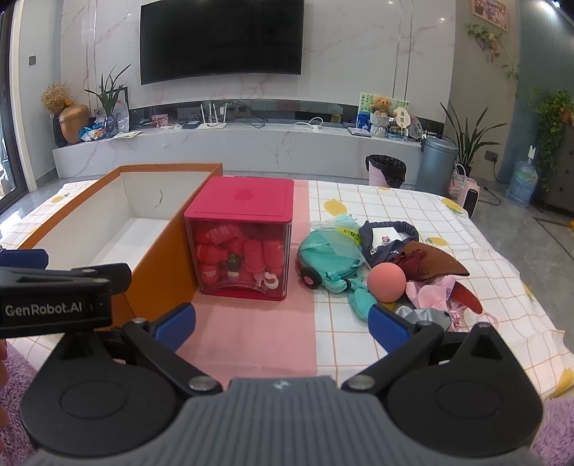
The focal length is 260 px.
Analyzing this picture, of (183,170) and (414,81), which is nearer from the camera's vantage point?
(183,170)

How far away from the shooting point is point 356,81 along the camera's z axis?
1.603 meters

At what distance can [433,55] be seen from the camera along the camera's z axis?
1.392 metres

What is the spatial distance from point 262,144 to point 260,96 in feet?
1.315

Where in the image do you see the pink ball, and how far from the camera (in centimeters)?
(386, 281), 31.5 centimeters

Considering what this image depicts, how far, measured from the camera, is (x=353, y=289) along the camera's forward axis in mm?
335

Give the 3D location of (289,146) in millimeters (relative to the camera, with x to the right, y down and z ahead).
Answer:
(45, -621, 1676)

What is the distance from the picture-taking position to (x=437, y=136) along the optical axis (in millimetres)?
1712

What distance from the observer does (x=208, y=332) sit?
291mm

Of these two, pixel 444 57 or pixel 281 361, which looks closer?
pixel 281 361

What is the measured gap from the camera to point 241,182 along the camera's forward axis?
1.131ft

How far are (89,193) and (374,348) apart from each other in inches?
18.17

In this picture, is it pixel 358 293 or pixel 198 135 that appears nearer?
pixel 358 293

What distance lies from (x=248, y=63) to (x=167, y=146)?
2.615 feet

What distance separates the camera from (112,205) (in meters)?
0.413

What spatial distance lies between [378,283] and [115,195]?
1.492ft

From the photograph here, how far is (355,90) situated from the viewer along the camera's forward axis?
1.647m

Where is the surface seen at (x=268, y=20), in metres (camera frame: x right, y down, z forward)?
(-0.092, -1.434, 1.308)
